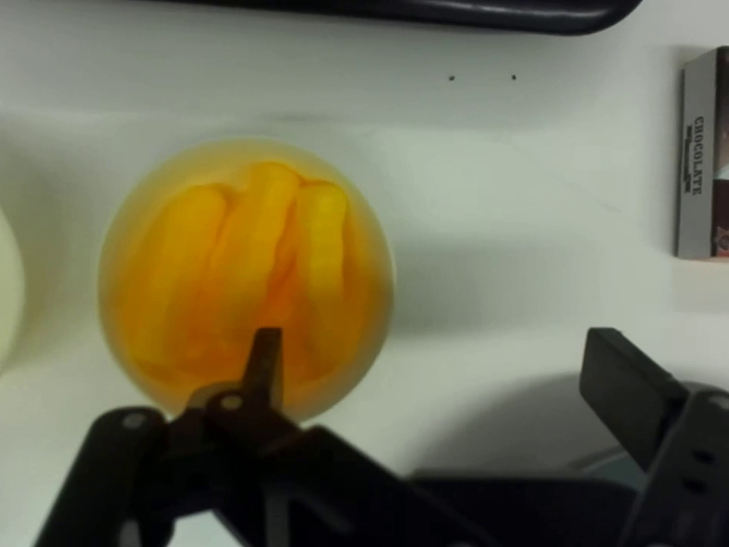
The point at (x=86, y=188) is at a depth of 18.0 centimeters.
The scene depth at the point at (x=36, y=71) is 17.7 centimeters.
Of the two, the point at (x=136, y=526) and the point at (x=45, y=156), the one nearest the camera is the point at (x=136, y=526).
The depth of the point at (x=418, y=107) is 20.4 centimeters.
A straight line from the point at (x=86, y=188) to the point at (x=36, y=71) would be 4.1 centimeters long.
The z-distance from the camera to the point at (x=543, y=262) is 21.5 centimeters.
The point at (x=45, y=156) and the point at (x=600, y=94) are 20.1 centimeters apart.
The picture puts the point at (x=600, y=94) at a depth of 21.9 centimeters.
